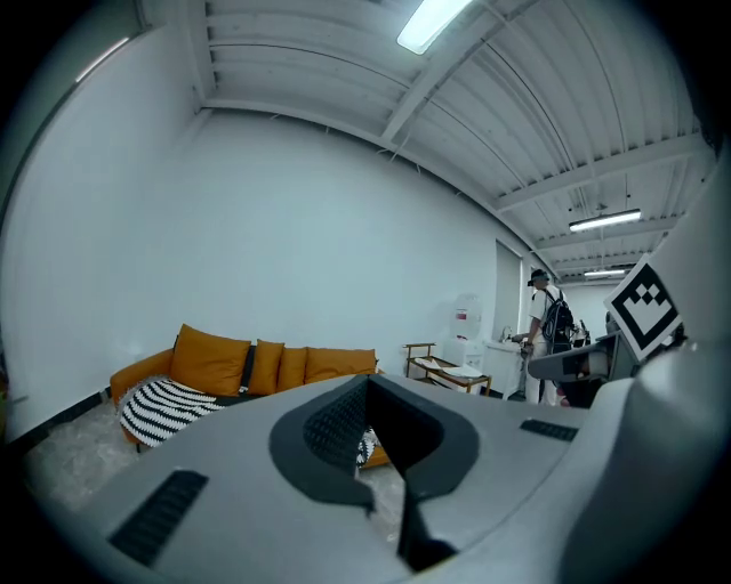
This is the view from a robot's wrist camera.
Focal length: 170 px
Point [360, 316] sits 5 ft from the camera.
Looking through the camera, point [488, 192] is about 6 ft away.
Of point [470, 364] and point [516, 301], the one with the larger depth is point [516, 301].
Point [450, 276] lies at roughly 6 ft from the camera.
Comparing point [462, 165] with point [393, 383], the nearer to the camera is point [393, 383].
